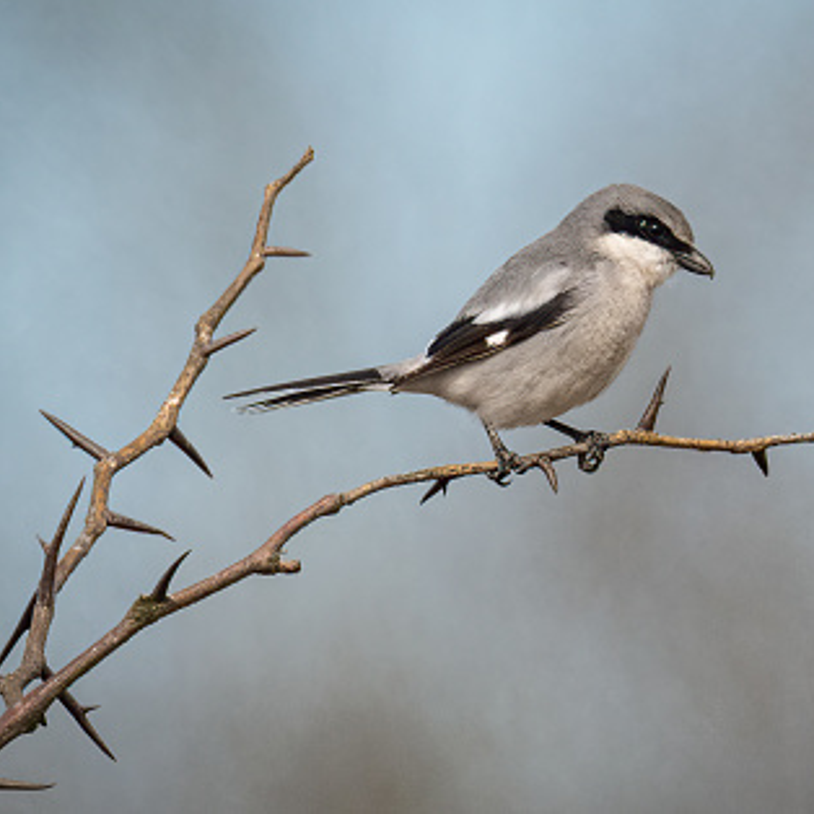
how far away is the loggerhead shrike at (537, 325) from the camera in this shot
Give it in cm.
approximately 78.7 cm
